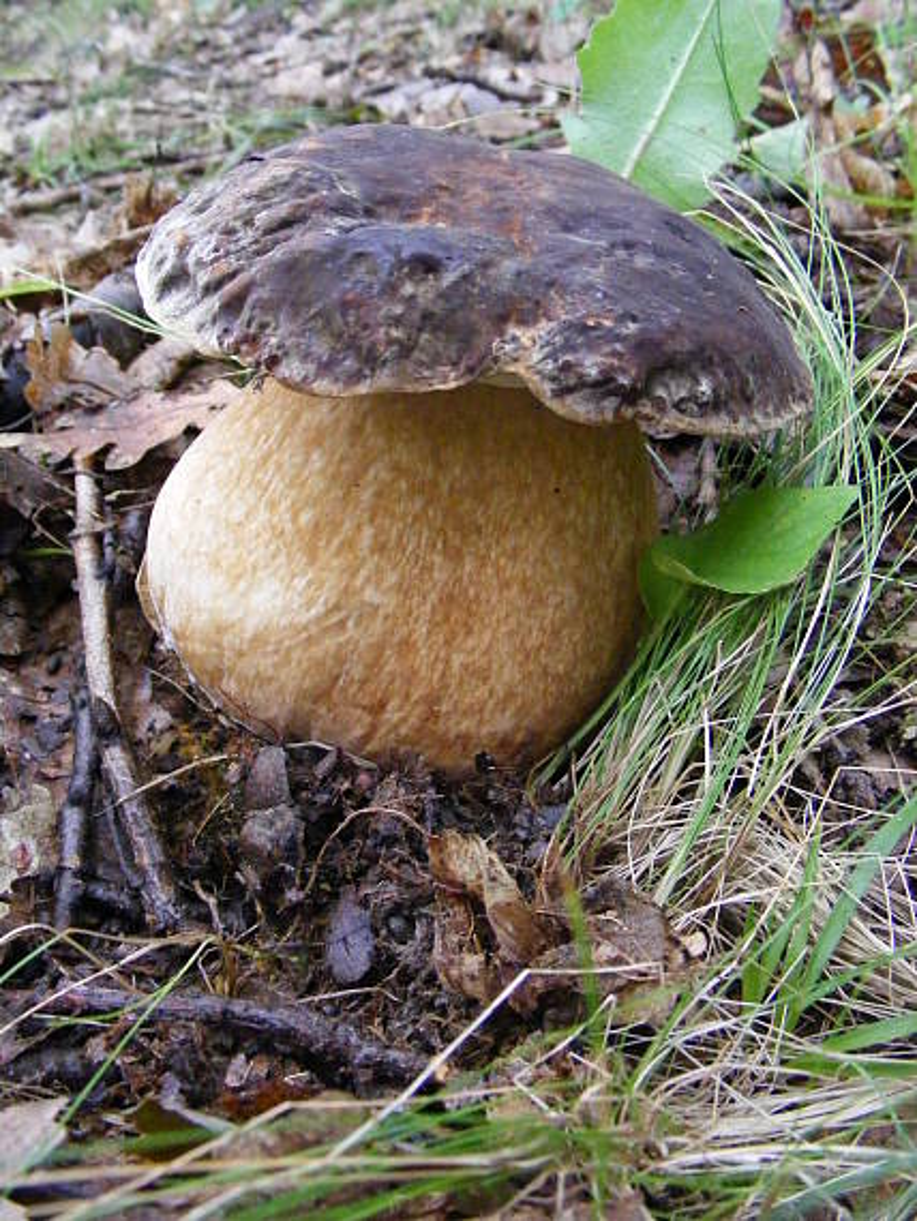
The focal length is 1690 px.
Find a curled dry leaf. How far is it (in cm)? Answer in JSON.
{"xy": [547, 935], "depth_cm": 27.3}
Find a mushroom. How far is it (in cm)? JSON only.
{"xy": [433, 435], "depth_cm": 30.5}
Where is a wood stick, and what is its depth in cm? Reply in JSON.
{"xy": [108, 712], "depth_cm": 32.5}
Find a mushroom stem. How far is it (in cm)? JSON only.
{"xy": [406, 566], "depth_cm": 30.8}
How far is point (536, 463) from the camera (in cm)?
31.0
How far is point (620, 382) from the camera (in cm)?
26.9
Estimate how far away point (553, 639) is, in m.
0.316
